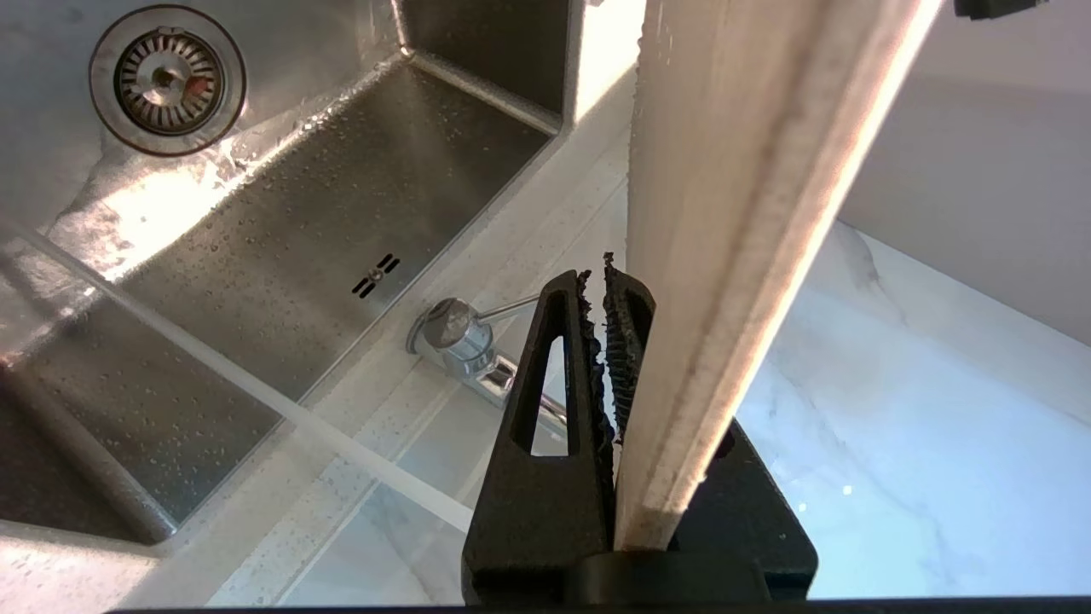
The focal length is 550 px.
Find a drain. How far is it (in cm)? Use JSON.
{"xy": [168, 78], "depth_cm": 41.6}
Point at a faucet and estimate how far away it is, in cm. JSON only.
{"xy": [448, 338], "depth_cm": 44.4}
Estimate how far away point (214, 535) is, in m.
0.406
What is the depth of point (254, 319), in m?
0.465
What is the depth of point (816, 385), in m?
0.594
